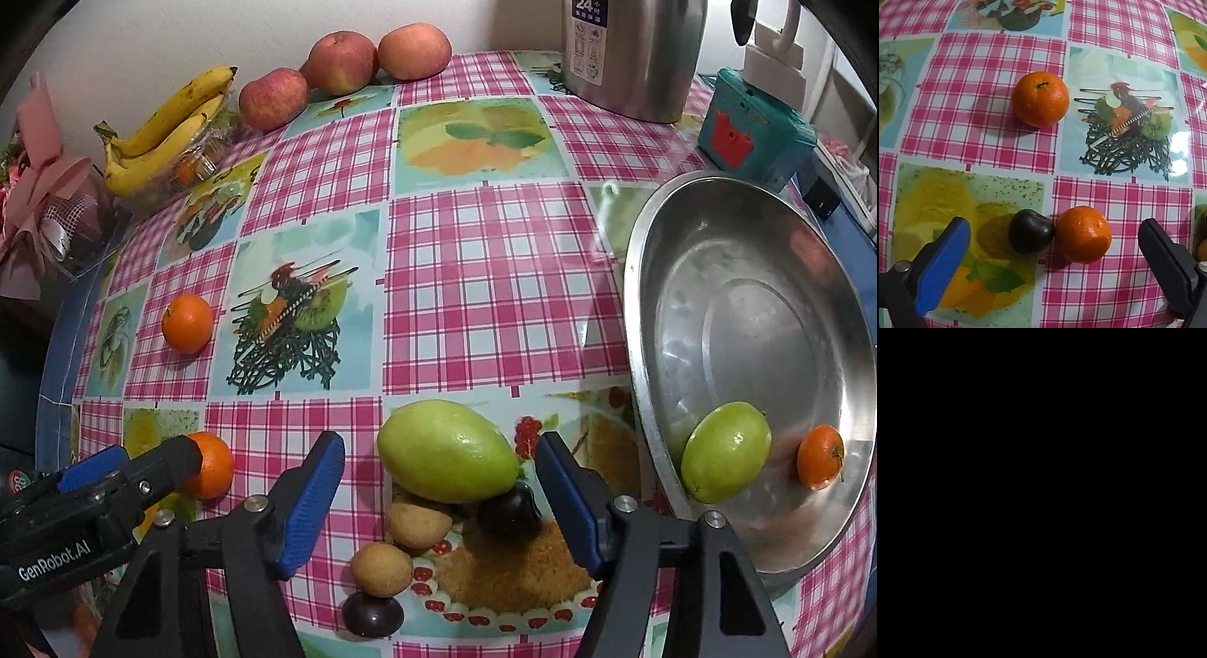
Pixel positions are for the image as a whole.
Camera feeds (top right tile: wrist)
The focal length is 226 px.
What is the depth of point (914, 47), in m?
0.17
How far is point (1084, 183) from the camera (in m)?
0.16
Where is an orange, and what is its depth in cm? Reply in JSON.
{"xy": [1083, 239], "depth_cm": 12.2}
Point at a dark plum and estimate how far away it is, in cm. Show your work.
Position in the image: (1030, 230)
Edges: (1010, 222), (1049, 244)
Size in pixels = √((1049 − 1010)² + (244 − 222)²) = 45 px
Real size ≈ 2.8 cm
Depth = focal length × real size / size in pixels = 226 × 2.8 / 45 = 14.1 cm
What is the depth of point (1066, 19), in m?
0.20
